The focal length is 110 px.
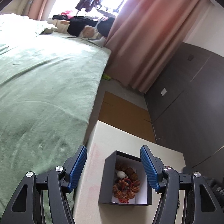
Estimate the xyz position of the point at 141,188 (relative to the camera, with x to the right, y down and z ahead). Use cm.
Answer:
(7.2, 18.2, 20.8)

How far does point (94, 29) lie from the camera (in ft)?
3.911

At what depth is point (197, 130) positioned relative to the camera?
667mm

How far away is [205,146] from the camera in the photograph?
540 millimetres

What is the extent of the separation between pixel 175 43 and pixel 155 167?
166.4 centimetres

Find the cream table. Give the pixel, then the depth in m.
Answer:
(129, 143), 0.334 m

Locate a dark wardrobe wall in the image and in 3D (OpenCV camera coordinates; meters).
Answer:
[200, 101], at (0.768, -0.102, 0.711)

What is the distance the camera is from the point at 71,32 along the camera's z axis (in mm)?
1172

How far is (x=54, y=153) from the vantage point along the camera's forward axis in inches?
8.08

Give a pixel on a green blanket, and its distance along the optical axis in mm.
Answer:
(23, 101), 246 mm

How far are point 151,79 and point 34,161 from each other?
1.661m

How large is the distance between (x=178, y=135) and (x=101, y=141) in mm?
846

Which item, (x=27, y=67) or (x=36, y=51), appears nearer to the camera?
(x=27, y=67)

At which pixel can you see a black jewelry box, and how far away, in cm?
[107, 179], 18.6 cm

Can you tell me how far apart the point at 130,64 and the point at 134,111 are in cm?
66.2

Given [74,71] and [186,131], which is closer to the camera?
[74,71]

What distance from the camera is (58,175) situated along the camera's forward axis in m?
0.064

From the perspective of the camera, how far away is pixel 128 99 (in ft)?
4.786

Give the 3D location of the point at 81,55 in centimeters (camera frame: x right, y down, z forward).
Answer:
(-22.7, -42.8, 71.6)

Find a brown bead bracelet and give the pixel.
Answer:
(127, 189)

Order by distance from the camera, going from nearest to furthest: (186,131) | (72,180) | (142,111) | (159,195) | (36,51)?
(72,180), (159,195), (36,51), (186,131), (142,111)

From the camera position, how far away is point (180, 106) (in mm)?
946
